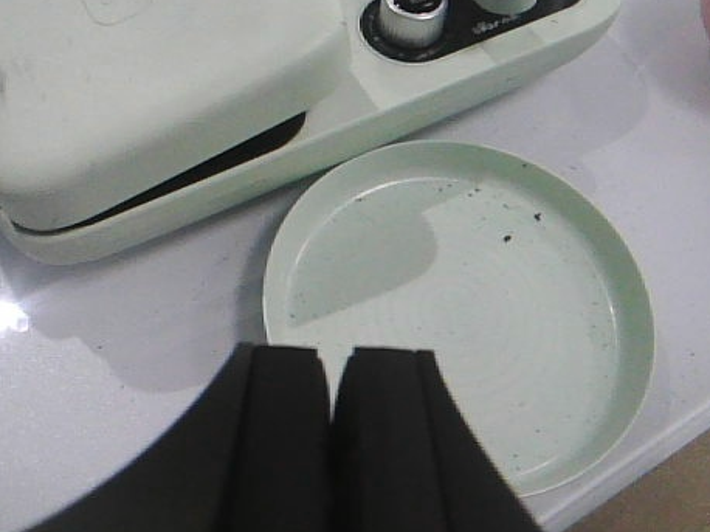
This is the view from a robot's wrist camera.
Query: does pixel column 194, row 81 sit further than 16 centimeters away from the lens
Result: Yep.
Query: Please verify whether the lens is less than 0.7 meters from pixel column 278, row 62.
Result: Yep.
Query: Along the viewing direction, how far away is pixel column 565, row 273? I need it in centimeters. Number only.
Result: 39.4
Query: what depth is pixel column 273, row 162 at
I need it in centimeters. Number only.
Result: 35.0
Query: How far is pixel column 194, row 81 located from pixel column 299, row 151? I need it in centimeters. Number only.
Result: 6.9
